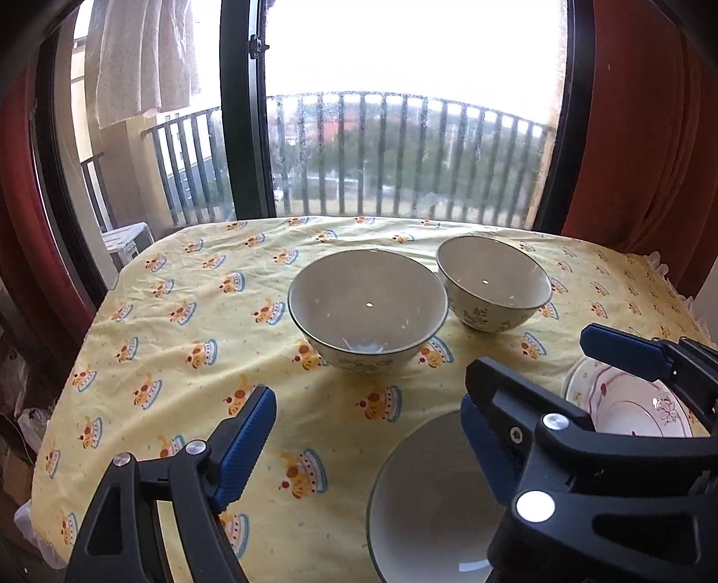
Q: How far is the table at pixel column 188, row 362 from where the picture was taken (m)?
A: About 0.232 m.
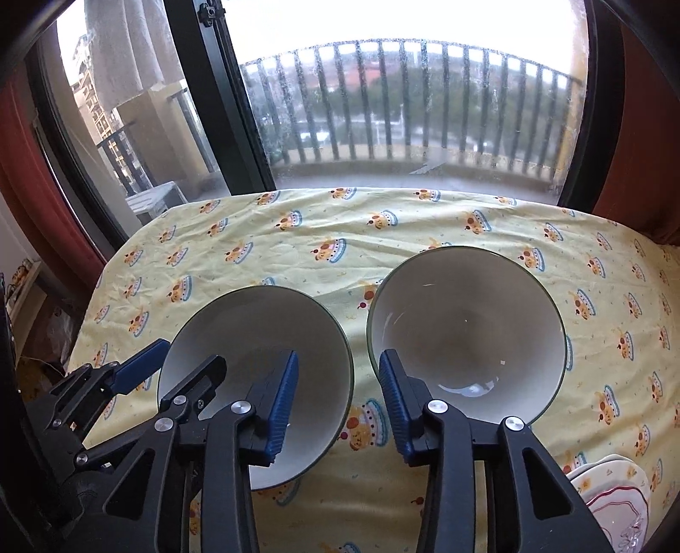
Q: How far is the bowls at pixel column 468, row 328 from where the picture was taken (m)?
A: About 0.163 m.
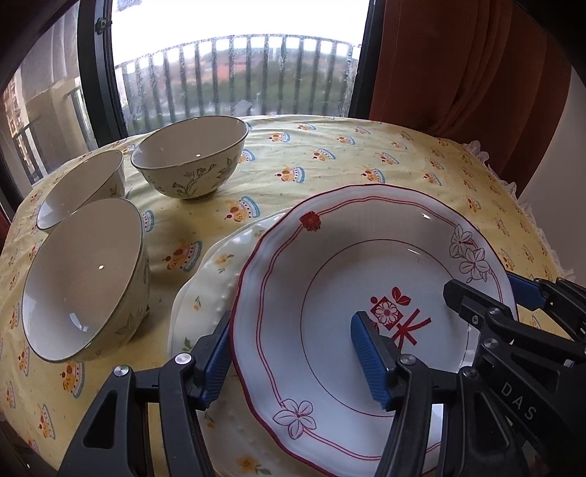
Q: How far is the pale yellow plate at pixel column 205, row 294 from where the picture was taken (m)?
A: About 0.117 m.
